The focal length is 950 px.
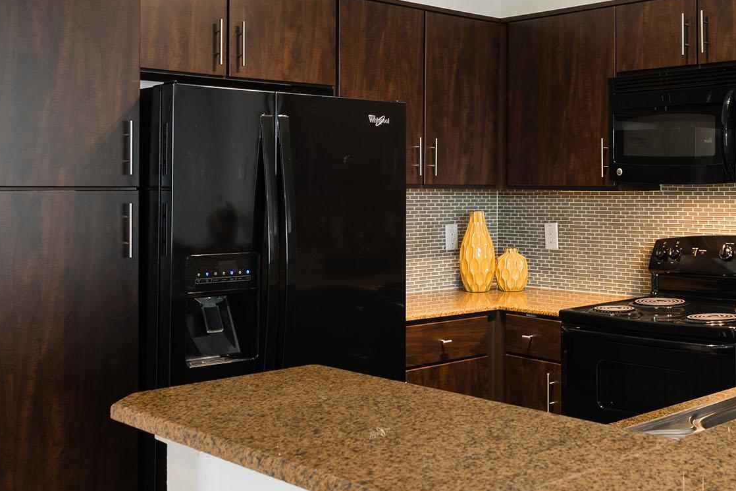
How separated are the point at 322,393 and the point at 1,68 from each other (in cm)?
175

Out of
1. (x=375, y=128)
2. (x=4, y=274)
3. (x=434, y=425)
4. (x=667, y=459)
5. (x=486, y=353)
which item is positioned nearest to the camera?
(x=667, y=459)

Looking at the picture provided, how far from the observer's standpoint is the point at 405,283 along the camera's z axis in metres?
3.35

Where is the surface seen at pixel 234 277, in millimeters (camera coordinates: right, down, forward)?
(-384, 91, 2858)

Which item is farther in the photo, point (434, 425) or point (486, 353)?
point (486, 353)

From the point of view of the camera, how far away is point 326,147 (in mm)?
3031

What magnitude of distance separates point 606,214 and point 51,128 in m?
2.41

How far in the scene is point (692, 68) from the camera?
3379mm

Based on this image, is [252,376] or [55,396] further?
[55,396]

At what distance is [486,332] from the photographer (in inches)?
149

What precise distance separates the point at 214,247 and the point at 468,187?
60.0 inches

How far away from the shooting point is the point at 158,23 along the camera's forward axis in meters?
3.15

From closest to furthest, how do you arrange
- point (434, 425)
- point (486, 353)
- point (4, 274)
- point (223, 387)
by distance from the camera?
point (434, 425) → point (223, 387) → point (4, 274) → point (486, 353)

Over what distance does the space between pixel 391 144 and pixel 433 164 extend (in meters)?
0.71

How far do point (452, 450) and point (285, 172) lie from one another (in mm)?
2067

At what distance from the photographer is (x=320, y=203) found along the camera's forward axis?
9.90ft

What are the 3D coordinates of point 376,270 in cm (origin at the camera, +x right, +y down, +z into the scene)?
(4, 8, 316)

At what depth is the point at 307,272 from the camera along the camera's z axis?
298 centimetres

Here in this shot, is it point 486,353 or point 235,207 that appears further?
point 486,353

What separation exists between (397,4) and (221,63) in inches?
33.5

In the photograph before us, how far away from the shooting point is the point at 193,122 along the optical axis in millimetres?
2774

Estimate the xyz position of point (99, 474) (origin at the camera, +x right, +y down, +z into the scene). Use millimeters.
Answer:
(-738, 636, 2795)

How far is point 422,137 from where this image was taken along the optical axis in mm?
3858
